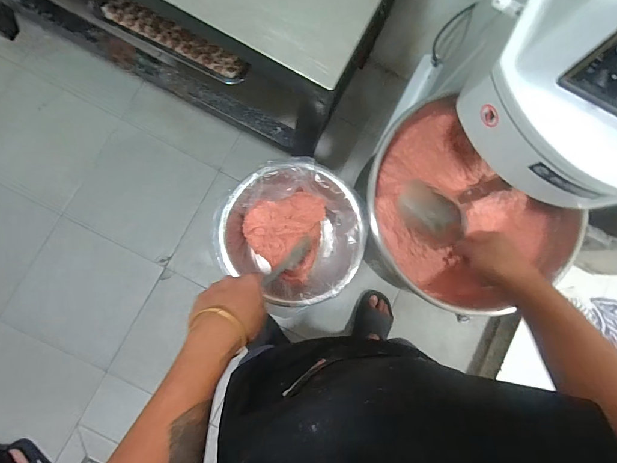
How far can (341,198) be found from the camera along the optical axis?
73.1 centimetres

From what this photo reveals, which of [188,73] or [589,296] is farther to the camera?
[589,296]

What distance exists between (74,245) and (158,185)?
0.361 meters

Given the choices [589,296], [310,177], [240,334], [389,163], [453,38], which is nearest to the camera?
[240,334]

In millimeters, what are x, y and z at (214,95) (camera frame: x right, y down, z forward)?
(-229, -330, 857)

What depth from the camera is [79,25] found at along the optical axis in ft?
2.870

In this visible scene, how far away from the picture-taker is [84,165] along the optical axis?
1.303 meters

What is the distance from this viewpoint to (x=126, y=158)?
133.5 cm

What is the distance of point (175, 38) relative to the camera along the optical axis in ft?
2.731

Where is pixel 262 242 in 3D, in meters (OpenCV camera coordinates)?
(-0.098, 0.022, 0.748)

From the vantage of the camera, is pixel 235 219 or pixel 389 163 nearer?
pixel 235 219

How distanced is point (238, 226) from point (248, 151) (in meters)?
0.638

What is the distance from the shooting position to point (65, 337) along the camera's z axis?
4.054 feet

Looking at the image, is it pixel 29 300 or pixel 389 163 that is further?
pixel 29 300

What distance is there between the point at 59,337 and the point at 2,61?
1048 millimetres

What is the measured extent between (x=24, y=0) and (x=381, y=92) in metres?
1.066

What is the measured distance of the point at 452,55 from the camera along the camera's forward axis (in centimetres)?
98.7

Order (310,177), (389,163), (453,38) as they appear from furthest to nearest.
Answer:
(453,38) → (389,163) → (310,177)

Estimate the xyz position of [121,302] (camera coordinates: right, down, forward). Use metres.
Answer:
(-0.663, 0.249, 1.248)

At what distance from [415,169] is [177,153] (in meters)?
0.937

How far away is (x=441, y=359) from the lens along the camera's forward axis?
1.276 metres

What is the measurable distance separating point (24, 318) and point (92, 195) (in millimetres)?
479

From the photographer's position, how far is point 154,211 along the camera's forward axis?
1321 mm
